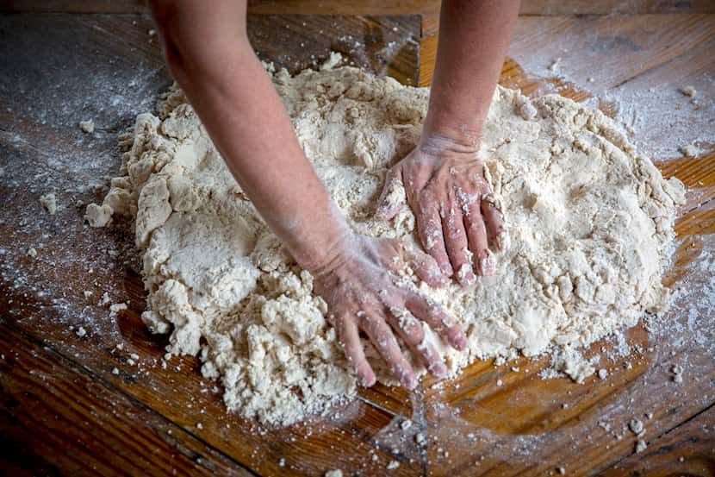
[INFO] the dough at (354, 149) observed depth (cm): 120
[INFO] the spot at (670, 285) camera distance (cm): 115
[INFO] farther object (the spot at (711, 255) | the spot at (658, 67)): spot at (658, 67)
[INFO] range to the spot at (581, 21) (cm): 144
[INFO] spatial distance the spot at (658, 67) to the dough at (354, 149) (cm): 50
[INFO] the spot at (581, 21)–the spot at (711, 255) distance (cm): 46
